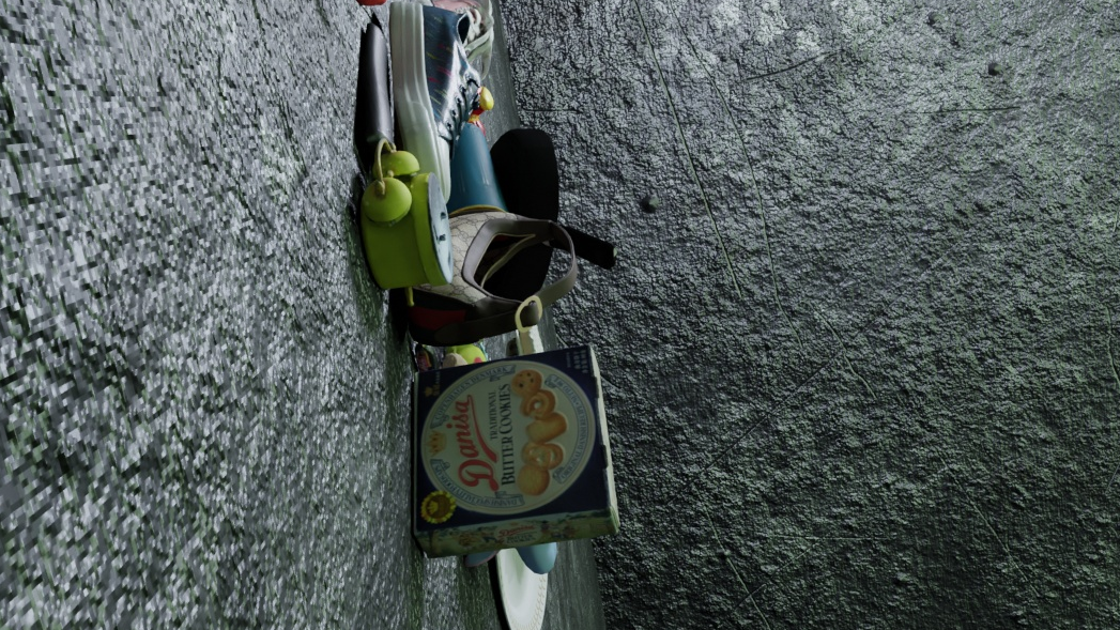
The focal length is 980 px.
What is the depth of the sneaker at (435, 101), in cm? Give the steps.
Edges: (434, 5), (446, 199)
Physical span parallel to the image plane ~ 16.4 cm
Span in the image = sqrt((446 - 434)**2 + (199 - 5)**2) = 194 px
Distance from the camera = focal length * physical span / span in the image = 980 * 16.4 / 194 = 82.8 cm
